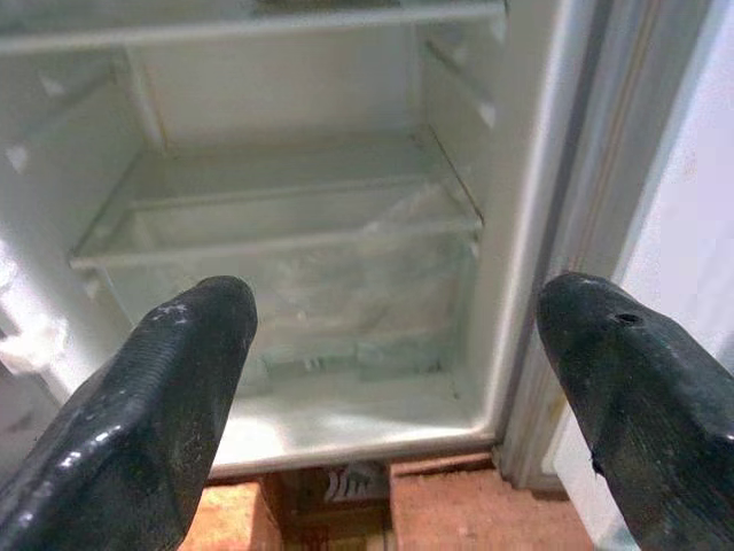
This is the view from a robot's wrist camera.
**Is the spot at pixel [181, 142] nearer to the camera than the spot at pixel [118, 146], or the other way round?**
spot at pixel [118, 146]

**Tell me how far it is between the spot at pixel [29, 172] and the spot at pixel [118, 146]. In centimeters, please. Leave out the unit.**
16.1

**Can you tell if the spot at pixel [325, 471] is closer to the camera than the spot at pixel [434, 69]? Write 1 for yes and 0 for no.**
0

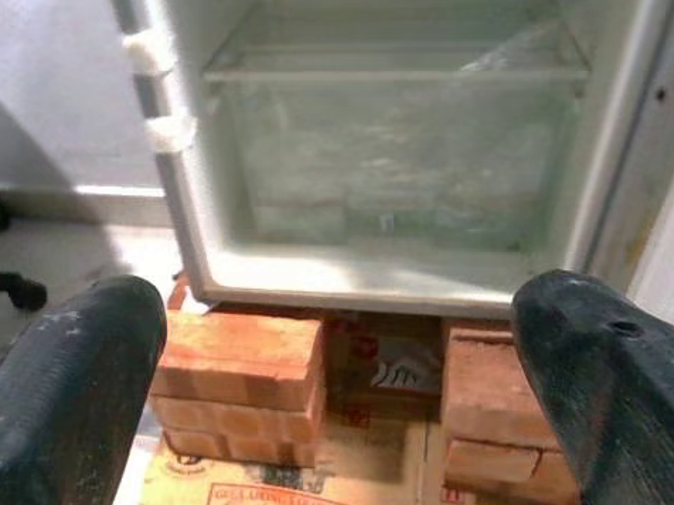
**Is the spot at pixel [181, 183] nearer to the camera than the spot at pixel [384, 456], or the other way round?**
spot at pixel [181, 183]

**Tell me how far it is between the spot at pixel [613, 2] and the red bricks located at [240, 381]. In centimeters, please. Leave out the unit.**
52.3

**Can you tell if the spot at pixel [458, 177] is closer to the camera than the spot at pixel [282, 12]? Write 1 for yes and 0 for no.**
1

